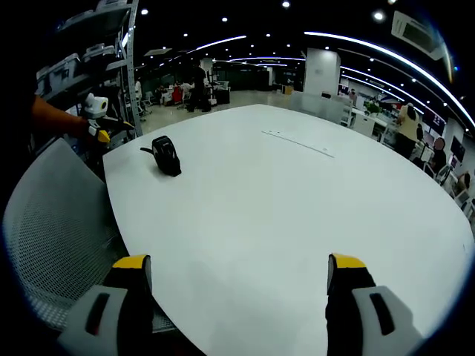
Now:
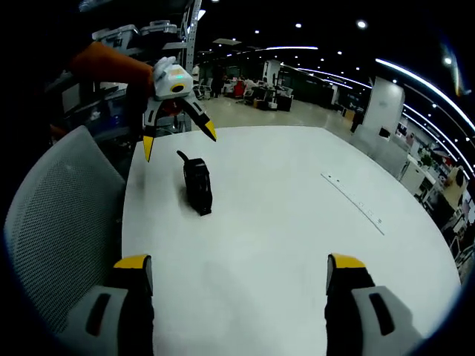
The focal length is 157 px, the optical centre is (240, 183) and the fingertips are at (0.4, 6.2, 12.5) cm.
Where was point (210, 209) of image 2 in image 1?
[180, 170]
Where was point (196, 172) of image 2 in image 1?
[162, 143]
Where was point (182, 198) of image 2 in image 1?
[156, 172]
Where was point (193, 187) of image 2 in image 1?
[162, 157]
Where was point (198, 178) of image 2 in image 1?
[165, 146]
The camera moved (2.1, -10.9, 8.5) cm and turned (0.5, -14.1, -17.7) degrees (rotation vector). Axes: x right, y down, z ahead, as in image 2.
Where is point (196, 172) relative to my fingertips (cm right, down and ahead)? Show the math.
Same point in image 1: (162, 143)
Lens distortion: too large to triangulate
Depth by eye ≈ 28.3 cm
Right of the camera ≈ -8.1 cm
Down from the camera ≈ -2.0 cm
Offset = (right, down, depth) − fingertips = (-8.1, -2.0, 28.3) − (0.4, 6.2, 12.5) = (-8.5, -8.2, 15.8) cm
Between the fingers? no
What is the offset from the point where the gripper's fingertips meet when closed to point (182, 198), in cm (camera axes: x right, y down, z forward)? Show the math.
Same point in image 1: (156, 172)
Lens distortion: too large to triangulate
Depth by eye ≈ 33.2 cm
Right of the camera ≈ -12.7 cm
Down from the camera ≈ 3.3 cm
Offset = (right, down, depth) − fingertips = (-12.7, 3.3, 33.2) − (0.4, 6.2, 12.5) = (-13.1, -2.9, 20.7) cm
Between the fingers? no
